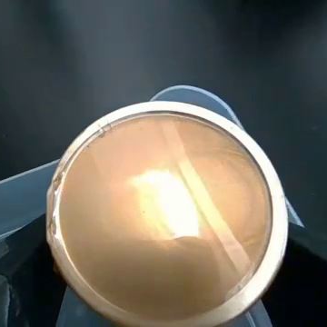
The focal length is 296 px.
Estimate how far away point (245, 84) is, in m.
0.22
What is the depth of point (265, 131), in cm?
20.2
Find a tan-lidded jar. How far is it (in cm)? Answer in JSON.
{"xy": [166, 211], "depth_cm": 7.6}
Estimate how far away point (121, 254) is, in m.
0.07
